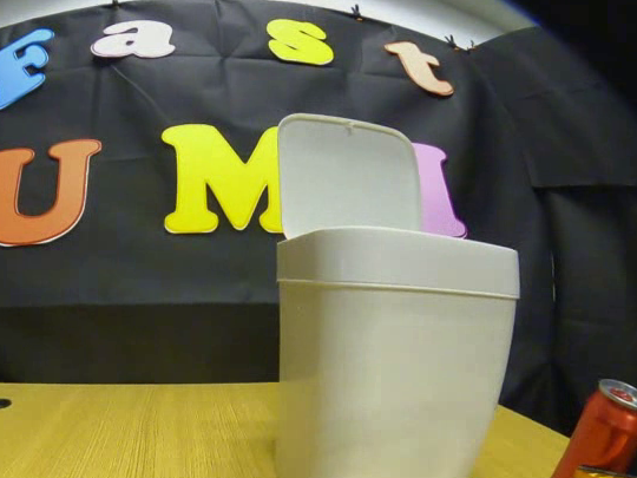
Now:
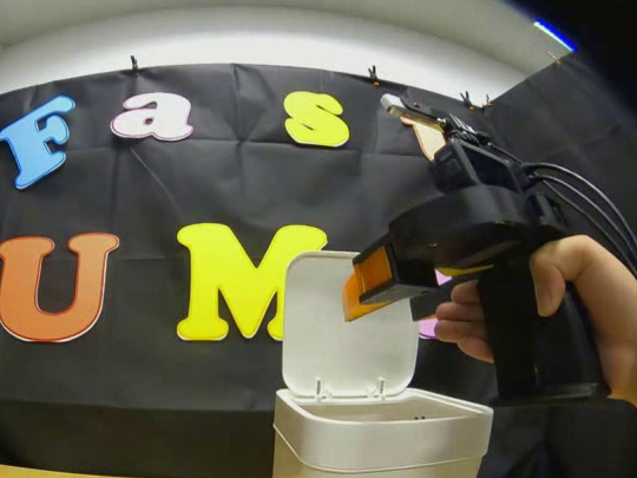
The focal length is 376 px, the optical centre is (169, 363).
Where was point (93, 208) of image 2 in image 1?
[74, 119]
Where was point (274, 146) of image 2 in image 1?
[258, 62]
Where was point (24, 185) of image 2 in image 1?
[2, 106]
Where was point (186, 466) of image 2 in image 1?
[181, 370]
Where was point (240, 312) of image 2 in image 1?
[229, 205]
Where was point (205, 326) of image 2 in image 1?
[194, 218]
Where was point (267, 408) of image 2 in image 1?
[265, 299]
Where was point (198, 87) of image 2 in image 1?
[180, 15]
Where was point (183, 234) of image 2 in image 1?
[168, 134]
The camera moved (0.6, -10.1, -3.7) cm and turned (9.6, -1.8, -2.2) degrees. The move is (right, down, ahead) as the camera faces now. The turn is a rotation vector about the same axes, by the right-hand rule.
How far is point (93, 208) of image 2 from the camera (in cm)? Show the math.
In image 1: (74, 119)
Lens distortion: too large to triangulate
Estimated depth ≈ 76.7 cm
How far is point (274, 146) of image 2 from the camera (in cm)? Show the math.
In image 1: (258, 62)
Lens distortion: too large to triangulate
Estimated depth ≈ 75.6 cm
